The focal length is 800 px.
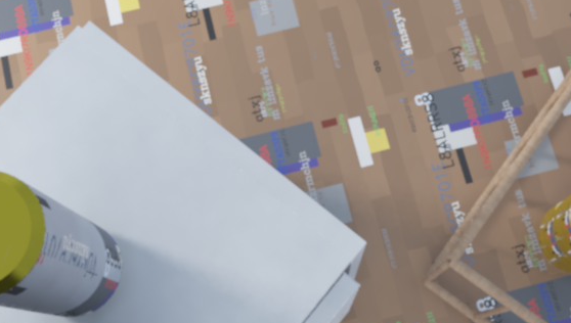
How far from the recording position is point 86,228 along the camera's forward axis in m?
0.395

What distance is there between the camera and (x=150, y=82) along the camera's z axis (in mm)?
480

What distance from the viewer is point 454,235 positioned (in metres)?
0.721

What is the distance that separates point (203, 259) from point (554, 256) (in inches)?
14.61

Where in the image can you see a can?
(13, 247)

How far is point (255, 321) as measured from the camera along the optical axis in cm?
44.4

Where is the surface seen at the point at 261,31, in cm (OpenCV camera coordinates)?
(-2.3, -12.7, 78.8)

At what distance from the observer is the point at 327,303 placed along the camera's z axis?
459 mm

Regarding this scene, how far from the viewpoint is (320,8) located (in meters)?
0.791

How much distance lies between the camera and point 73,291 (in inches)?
15.22

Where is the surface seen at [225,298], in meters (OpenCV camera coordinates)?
(-0.033, 0.076, 0.447)

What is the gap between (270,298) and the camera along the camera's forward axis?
1.464ft
